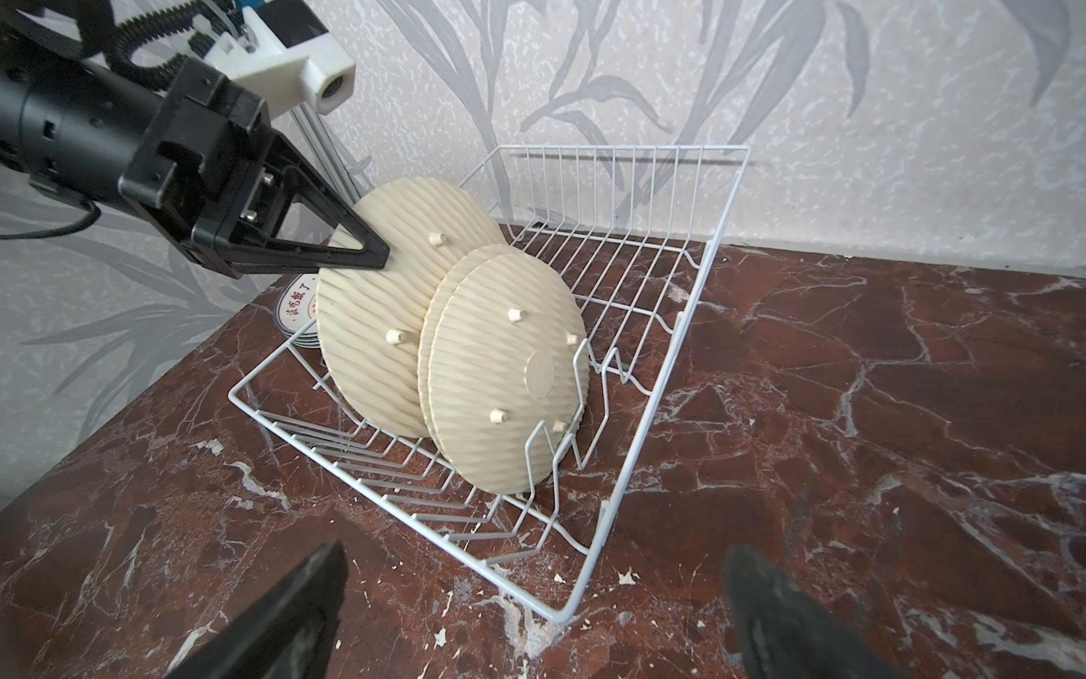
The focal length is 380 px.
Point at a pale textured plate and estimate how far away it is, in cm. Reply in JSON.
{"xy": [371, 305], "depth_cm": 24.1}
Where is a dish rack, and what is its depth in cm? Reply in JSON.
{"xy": [620, 213], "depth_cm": 58.0}
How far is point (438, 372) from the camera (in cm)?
25.6
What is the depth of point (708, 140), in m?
0.465
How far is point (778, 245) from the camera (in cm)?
47.2
